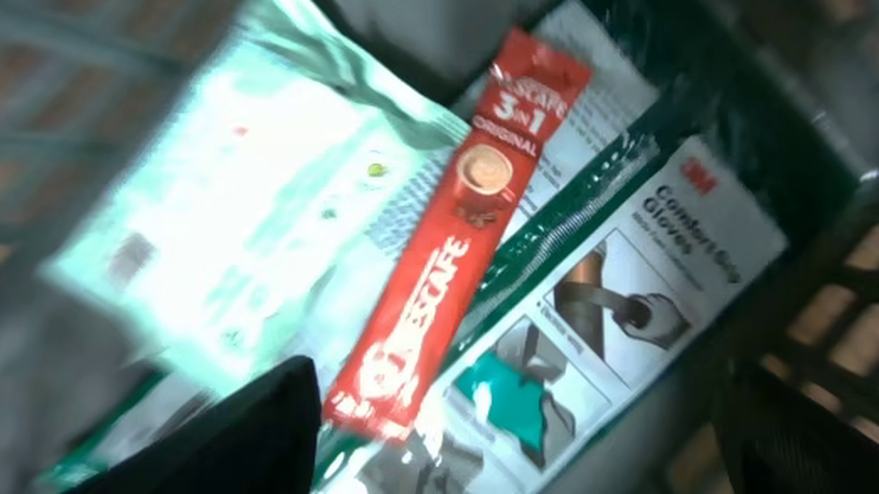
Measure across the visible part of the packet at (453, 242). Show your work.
Real size ≈ 15.6 cm
Endpoints: (357, 431), (551, 51)
Size in the image = √((551 - 357)² + (431 - 51)²) = 427 px
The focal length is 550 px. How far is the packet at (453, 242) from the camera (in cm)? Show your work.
Depth = focal length · real size / size in the image = 550 · 15.6 / 427 = 20.1 cm
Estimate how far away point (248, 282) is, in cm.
18.3
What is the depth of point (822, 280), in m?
0.213
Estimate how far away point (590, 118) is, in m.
0.207
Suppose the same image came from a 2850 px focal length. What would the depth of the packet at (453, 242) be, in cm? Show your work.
Depth = focal length · real size / size in the image = 2850 · 15.6 / 427 = 104.1 cm
